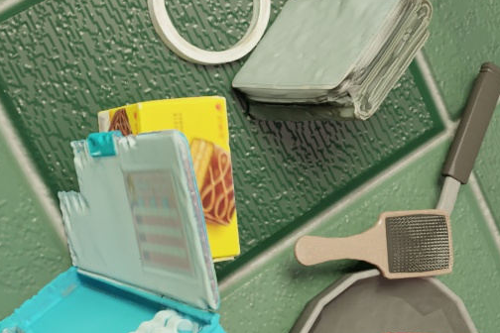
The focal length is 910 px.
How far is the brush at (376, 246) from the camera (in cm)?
66.2
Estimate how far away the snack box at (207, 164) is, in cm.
60.6
